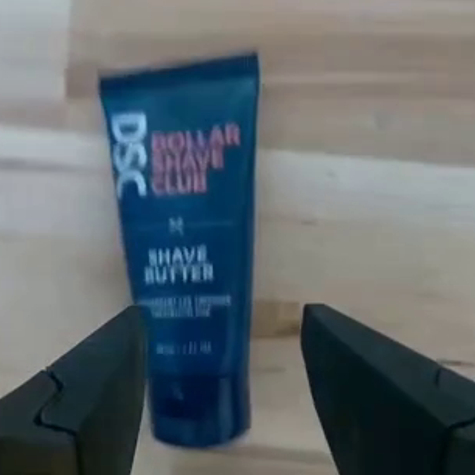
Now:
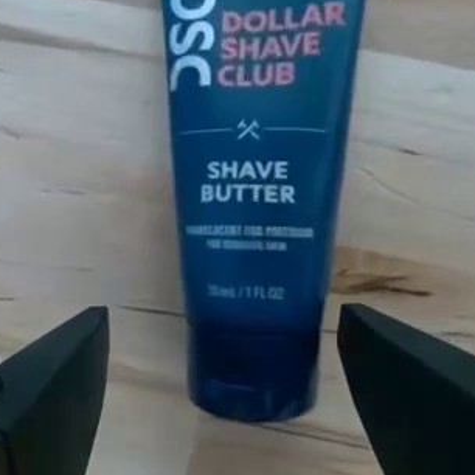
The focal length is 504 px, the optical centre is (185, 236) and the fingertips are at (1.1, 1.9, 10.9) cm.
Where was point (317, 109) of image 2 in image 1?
[225, 207]
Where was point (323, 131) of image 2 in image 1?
[232, 223]
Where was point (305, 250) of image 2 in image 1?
[224, 314]
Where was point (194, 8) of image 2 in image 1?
[130, 134]
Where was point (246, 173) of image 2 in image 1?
[176, 257]
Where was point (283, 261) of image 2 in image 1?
[208, 323]
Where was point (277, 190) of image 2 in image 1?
[200, 268]
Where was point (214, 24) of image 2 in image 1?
[146, 145]
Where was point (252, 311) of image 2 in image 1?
[190, 363]
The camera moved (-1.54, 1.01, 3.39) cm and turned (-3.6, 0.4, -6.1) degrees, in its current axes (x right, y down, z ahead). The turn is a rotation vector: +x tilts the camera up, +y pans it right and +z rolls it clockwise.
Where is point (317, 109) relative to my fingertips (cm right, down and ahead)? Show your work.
In image 1: (225, 207)
Lens distortion: small
Without the rotation = (225, 207) rotated by (3.6, -0.4, 6.1) degrees = (226, 179)
Disparity in x = 226 − 317 = -91 px
Pixels from centre = 226 − 185 = 41 px
Depth = (focal length × move right − pixels from centre × move ahead) ÷ disparity = (504 × (-1.54) − 41 × 3.39) ÷ (-91) = (-776.16 − 138.99) ÷ (-91) = -915.15 ÷ (-91) = 10.1 cm
Right of the camera = (x − centre x) × depth ÷ focal length = (317 − 185) × 10.1 ÷ 504 = 2.6 cm
Down from the camera = (y − centre y) × depth ÷ focal length = (109 − 236) × 10.1 ÷ 504 = -2.5 cm
Offset = (right, down, depth) − fingertips = (2.6, -2.5, 10.1) − (1.1, 1.9, 10.9) = (1.5, -4.4, -0.8) cm
Between the fingers? no
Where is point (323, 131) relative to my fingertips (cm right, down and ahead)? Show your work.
In image 1: (232, 223)
Lens distortion: small
Without the rotation = (232, 223) rotated by (3.6, -0.4, 6.1) degrees = (231, 196)
Disparity in x = 231 − 323 = -92 px
Pixels from centre = 231 − 185 = 46 px
Depth = (focal length × move right − pixels from centre × move ahead) ÷ disparity = (504 × (-1.54) − 46 × 3.39) ÷ (-92) = (-776.16 − 155.94) ÷ (-92) = -932.1 ÷ (-92) = 10.1 cm
Right of the camera = (x − centre x) × depth ÷ focal length = (323 − 185) × 10.1 ÷ 504 = 2.8 cm
Down from the camera = (y − centre y) × depth ÷ focal length = (131 − 236) × 10.1 ÷ 504 = -2.1 cm
Offset = (right, down, depth) − fingertips = (2.8, -2.1, 10.1) − (1.1, 1.9, 10.9) = (1.7, -4.0, -0.8) cm
Between the fingers? no
